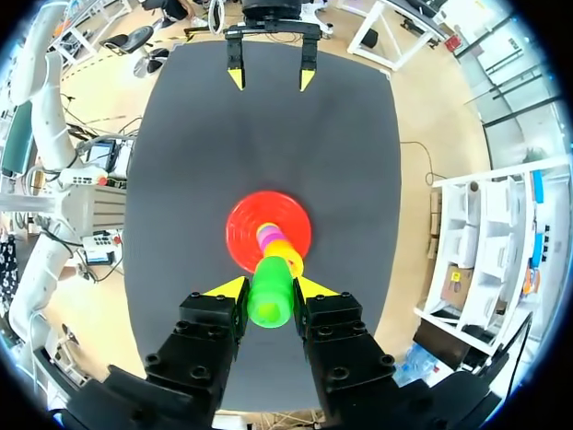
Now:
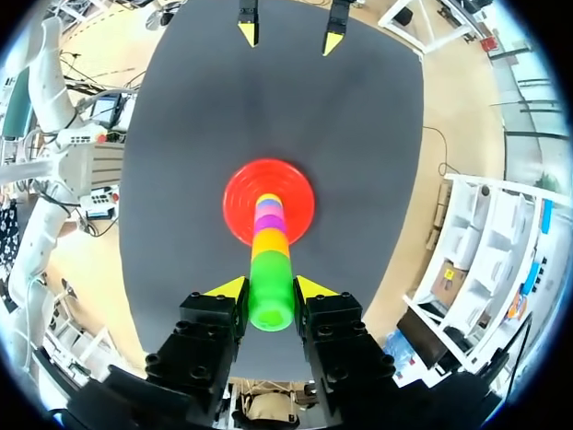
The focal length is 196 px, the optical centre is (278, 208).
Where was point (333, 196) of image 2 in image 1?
[326, 219]
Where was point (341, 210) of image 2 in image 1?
[336, 230]
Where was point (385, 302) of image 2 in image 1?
[395, 317]
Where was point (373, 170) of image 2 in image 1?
[360, 189]
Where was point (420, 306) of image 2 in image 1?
[433, 314]
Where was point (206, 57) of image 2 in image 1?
[197, 102]
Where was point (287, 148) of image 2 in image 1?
[279, 180]
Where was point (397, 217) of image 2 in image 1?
[390, 228]
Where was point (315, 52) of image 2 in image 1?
[294, 89]
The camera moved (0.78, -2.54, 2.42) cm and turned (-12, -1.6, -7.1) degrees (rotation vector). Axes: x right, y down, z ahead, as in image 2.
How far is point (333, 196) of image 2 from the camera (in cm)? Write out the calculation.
Same point in image 1: (326, 219)
Lens distortion: small
Without the rotation = (326, 219) rotated by (12, 1.6, 7.1) degrees = (333, 184)
Disparity in y = 184 − 196 = -12 px
Pixels from centre = 184 − 208 = -24 px
Depth = (focal length × move down − pixels from centre × move ahead) ÷ disparity = (196 × (-2.54) − (-24) × 2.42) ÷ (-12) = (-497.84 − (-58.08)) ÷ (-12) = -439.76 ÷ (-12) = 36.6 cm
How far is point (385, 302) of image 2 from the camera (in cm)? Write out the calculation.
Same point in image 1: (395, 317)
Lens distortion: too large to triangulate
Depth ≈ 137.3 cm
